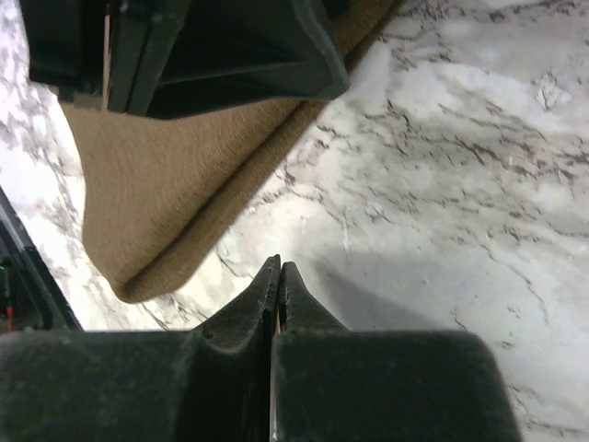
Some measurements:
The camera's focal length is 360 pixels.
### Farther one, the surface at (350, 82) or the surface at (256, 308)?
The surface at (350, 82)

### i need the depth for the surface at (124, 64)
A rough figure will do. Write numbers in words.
Eight centimetres

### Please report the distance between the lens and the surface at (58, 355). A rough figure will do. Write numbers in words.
Three centimetres

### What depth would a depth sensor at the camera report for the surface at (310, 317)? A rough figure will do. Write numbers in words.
Nine centimetres

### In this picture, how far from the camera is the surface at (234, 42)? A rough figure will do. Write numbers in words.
Ten centimetres

